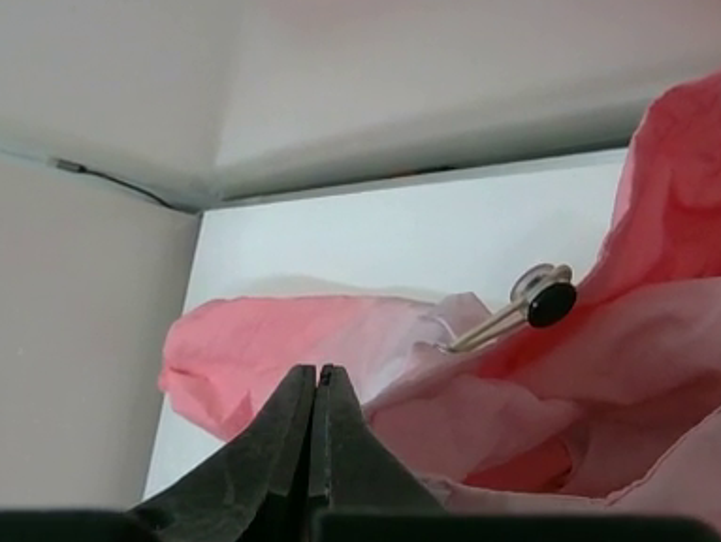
Query: depth of the spot at (398,484)
Result: About 0.085 m
Query: depth of the spot at (561,247)
Result: About 0.464 m
Query: depth of the spot at (194,520)
Result: About 0.071 m
Query: depth of the spot at (501,59)
Result: About 0.384 m
Query: depth of the spot at (305,394)
Result: About 0.121 m
